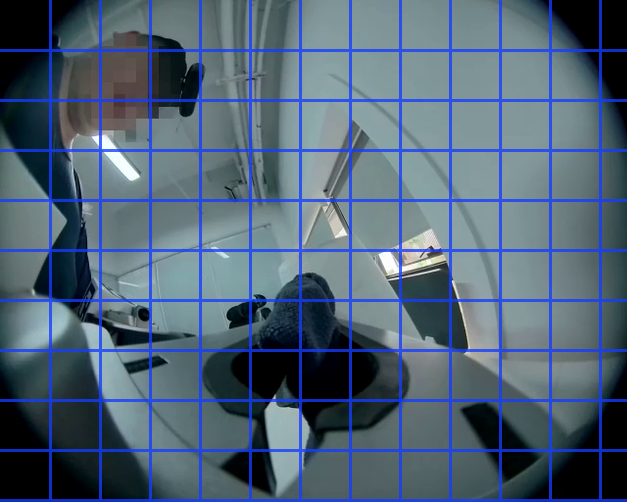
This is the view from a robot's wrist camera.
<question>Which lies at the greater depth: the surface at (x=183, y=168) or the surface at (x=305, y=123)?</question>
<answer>In terms of distance to the camera, between the surface at (x=183, y=168) and the surface at (x=305, y=123) the larger belongs to the surface at (x=183, y=168).</answer>
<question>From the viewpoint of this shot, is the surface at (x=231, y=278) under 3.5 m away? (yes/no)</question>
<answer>yes</answer>
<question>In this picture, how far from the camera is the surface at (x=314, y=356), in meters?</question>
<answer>From where the picture was taken, the surface at (x=314, y=356) is about 0.06 m away.</answer>
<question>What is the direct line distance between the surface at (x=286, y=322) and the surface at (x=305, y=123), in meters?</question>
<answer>The segment joining the surface at (x=286, y=322) and the surface at (x=305, y=123) has a length of 1.13 m.</answer>
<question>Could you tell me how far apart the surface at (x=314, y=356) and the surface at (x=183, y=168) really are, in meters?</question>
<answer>As the crow flies, the surface at (x=314, y=356) to the surface at (x=183, y=168) is 3.82 m.</answer>
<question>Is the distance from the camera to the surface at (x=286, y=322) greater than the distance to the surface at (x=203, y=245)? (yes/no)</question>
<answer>no</answer>
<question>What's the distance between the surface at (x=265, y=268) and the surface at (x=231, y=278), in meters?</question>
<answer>The distance of the surface at (x=265, y=268) from the surface at (x=231, y=278) is about 0.66 m.</answer>
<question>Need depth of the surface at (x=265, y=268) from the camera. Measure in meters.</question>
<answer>The camera is separated from the surface at (x=265, y=268) by 2.69 m.</answer>
